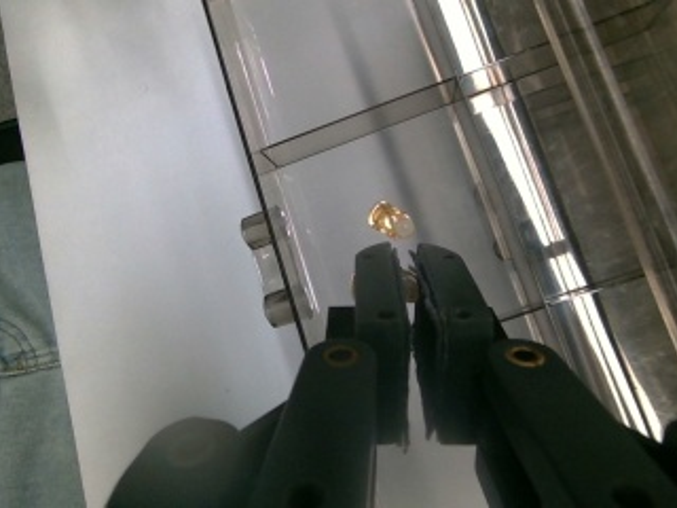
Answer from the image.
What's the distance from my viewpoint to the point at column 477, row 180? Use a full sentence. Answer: In this image, the depth of the point at column 477, row 180 is roughly 21 centimetres.
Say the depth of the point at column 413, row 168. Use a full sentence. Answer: Measured from the camera, the point at column 413, row 168 is 22 centimetres away.
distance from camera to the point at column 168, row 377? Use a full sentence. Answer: The camera sees the point at column 168, row 377 at a depth of 22 centimetres.
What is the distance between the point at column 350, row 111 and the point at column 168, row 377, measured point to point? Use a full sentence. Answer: The point at column 168, row 377 lies at a distance from the point at column 350, row 111 of about 16 centimetres.
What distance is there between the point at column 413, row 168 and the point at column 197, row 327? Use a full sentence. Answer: Going straight from the point at column 413, row 168 to the point at column 197, row 327 covers 13 centimetres.
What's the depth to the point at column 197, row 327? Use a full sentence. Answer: The camera sees the point at column 197, row 327 at a depth of 22 centimetres.
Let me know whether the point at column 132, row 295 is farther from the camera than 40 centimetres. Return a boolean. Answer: false
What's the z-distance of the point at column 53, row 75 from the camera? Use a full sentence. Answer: From the lens, the point at column 53, row 75 is about 25 centimetres away.
